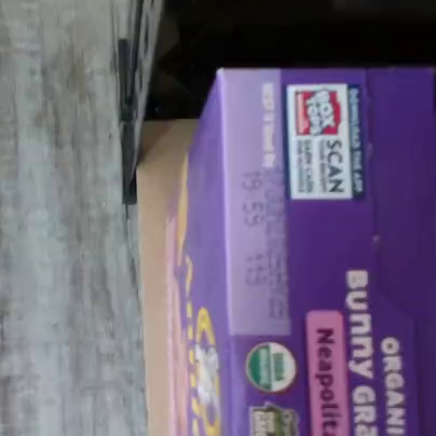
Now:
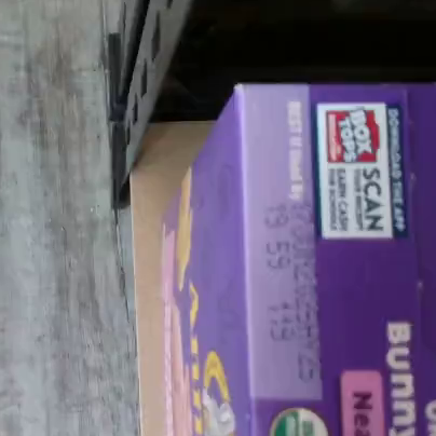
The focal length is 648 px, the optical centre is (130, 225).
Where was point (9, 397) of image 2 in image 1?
[26, 381]
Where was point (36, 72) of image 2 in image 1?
[51, 77]
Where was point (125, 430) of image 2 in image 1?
[136, 413]
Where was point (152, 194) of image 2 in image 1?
[157, 186]
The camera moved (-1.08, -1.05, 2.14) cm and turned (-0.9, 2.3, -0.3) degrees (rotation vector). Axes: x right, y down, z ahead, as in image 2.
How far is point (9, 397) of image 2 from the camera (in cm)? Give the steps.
Same point in image 1: (26, 381)
Lens distortion: small
With the camera's turn undone = (26, 381) rotated by (0.9, -2.3, 0.3) degrees = (-1, 371)
Parallax in y = 371 − 397 = -26 px
Pixels from centre = 371 − 225 = 146 px
Depth = (focal length × move down − pixels from centre × move ahead) / parallax = (648 × (-1.05) − 146 × 2.14) / (-26) = (-680.4 − 312.44) / (-26) = -992.84 / (-26) = 38.2 cm
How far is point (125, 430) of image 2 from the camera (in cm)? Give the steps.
Same point in image 1: (136, 413)
Lens distortion: small
With the camera's turn undone = (136, 413) rotated by (0.9, -2.3, 0.3) degrees = (109, 402)
Parallax in y = 402 − 430 = -28 px
Pixels from centre = 402 − 225 = 177 px
Depth = (focal length × move down − pixels from centre × move ahead) / parallax = (648 × (-1.05) − 177 × 2.14) / (-28) = (-680.4 − 378.78) / (-28) = -1059.18 / (-28) = 37.8 cm
